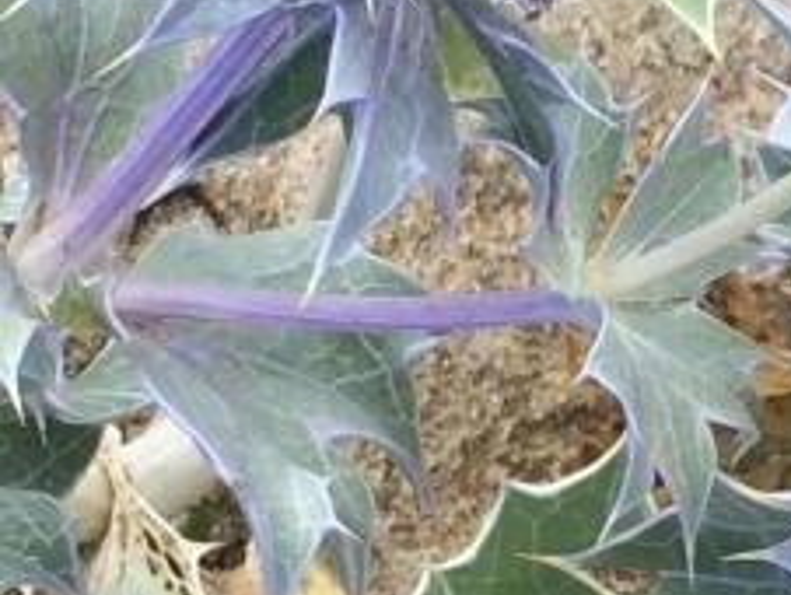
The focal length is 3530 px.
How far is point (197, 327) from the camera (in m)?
0.254
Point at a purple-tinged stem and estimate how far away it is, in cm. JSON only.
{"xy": [344, 309], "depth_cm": 24.6}
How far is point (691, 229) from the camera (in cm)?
27.1
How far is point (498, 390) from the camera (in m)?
0.304
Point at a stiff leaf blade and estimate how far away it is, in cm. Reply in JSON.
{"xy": [281, 397], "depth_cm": 25.5}
